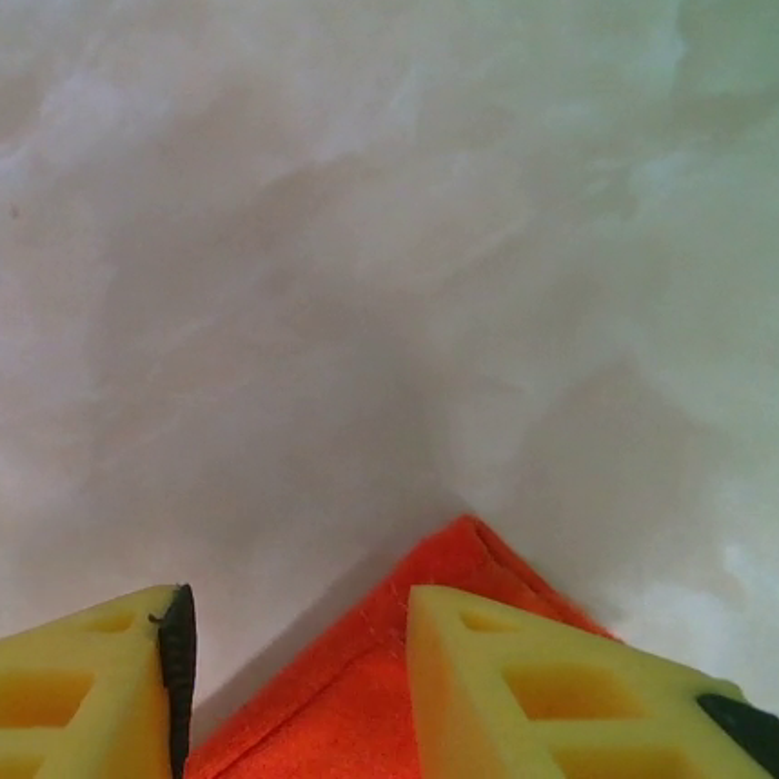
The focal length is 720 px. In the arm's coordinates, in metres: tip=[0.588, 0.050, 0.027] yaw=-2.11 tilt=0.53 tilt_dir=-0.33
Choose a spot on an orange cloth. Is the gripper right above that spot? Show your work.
Orange cloth: pixel (333, 716)
Going straight down, the gripper lands at: (307, 597)
Gap right in the picture ~ 0.004 m
Gap up in the picture ~ -0.017 m
Picture right, in the arm's axes = (cos(yaw), sin(yaw)) = (cos(-2.11), sin(-2.11)) = (-0.513, -0.858)
Picture up, in the arm's axes = (-sin(yaw), cos(yaw)) = (0.858, -0.513)
Move = gap right * picture right + gap up * picture up = 0.004 * (-0.513, -0.858) + (-0.017) * (0.858, -0.513) = (-0.017, 0.005) m
Target = tip + move = (0.588, 0.050) + (-0.017, 0.005) = (0.571, 0.055) m
Distance to move = sqrt((-0.017)**2 + 0.005**2) = 0.018 m
Lined up (within 0.02 m)? 0.018 < 0.02, so yes
